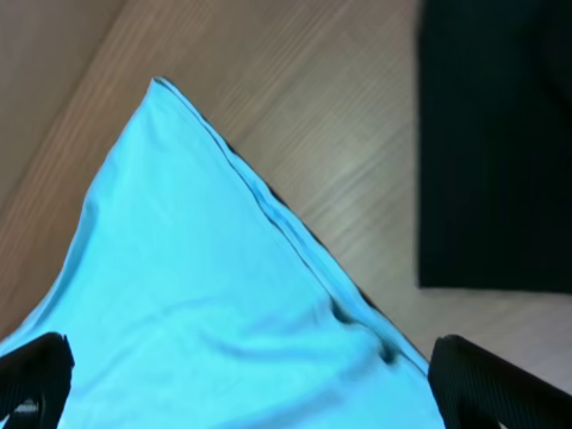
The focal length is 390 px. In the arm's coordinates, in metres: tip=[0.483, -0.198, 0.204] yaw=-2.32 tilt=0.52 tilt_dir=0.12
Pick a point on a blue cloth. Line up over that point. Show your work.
Blue cloth: at (228, 335)
Spot straight below the gripper: (366, 234)
Offset right in the image ≈ -0.116 m
Offset up in the image ≈ -0.098 m
Image right, in the arm's axes = (cos(yaw), sin(yaw)) = (cos(-2.32), sin(-2.32)) = (-0.681, -0.732)
Image up, in the arm's axes = (-sin(yaw), cos(yaw)) = (0.732, -0.681)
Move = offset right × image right + offset up × image up = -0.116 × (-0.681, -0.732) + (-0.098) × (0.732, -0.681) = (0.007, 0.152) m
Target = tip + move = (0.483, -0.198) + (0.007, 0.152) = (0.490, -0.046) m
Distance to move = √(0.007² + 0.152²) = 0.152 m
Lined up already (within 0.02 m)? 0.152 ≥ 0.02, so no
